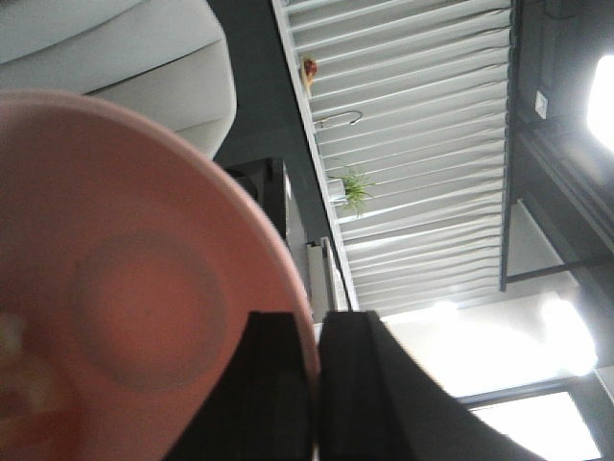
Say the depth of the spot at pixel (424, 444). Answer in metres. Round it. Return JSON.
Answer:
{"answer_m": 0.07}
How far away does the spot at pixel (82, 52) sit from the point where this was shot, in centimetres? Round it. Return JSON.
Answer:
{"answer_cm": 91}
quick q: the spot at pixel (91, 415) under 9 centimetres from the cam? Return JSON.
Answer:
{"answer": false}
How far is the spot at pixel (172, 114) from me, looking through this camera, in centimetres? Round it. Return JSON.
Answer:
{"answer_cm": 104}
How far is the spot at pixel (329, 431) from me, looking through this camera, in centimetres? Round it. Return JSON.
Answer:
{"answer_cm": 8}
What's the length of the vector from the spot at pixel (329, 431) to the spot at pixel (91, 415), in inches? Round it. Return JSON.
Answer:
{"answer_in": 4}
